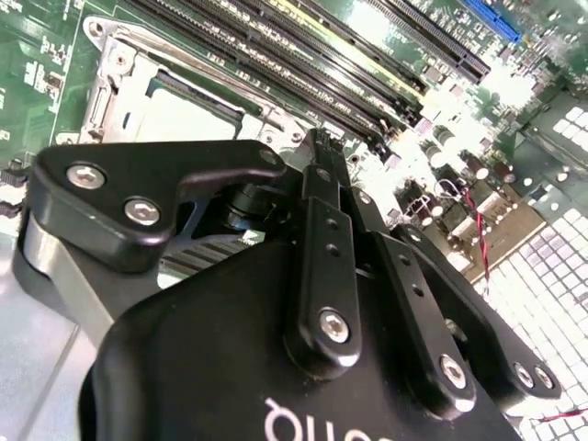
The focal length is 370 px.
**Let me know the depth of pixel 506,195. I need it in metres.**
0.195 m

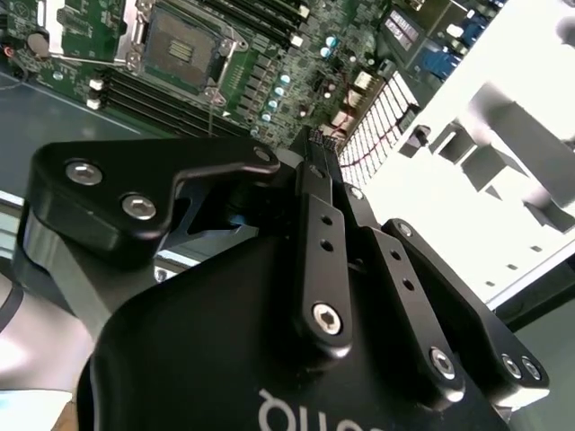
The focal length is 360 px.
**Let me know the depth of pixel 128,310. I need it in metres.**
0.061 m

